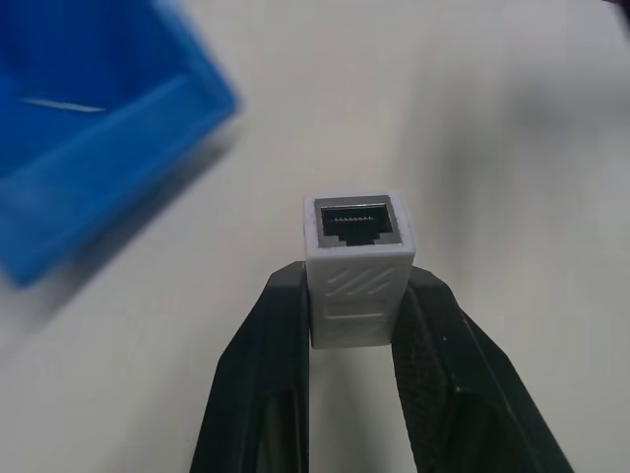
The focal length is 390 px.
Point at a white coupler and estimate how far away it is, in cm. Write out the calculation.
Position in the image: (358, 266)
Endpoints: (308, 273), (412, 267)
Size in pixels = √((412 - 308)² + (273 - 267)²) = 104 px
True size ≈ 2.0 cm
Distance = focal length · true size / size in pixels = 390 · 2.0 / 104 = 7.5 cm
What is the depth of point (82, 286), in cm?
14.4
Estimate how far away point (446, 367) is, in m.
0.06
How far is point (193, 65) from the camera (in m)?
0.17
